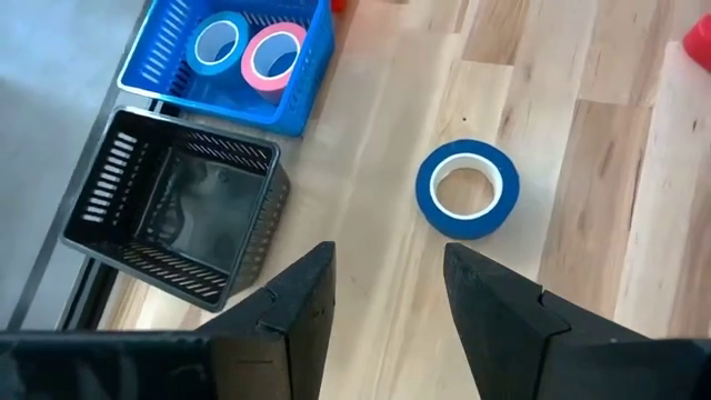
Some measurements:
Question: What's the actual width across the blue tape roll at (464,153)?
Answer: 0.060 m.

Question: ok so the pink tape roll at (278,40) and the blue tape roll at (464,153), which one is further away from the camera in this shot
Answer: The pink tape roll.

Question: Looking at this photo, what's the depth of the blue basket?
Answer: 0.300 m.

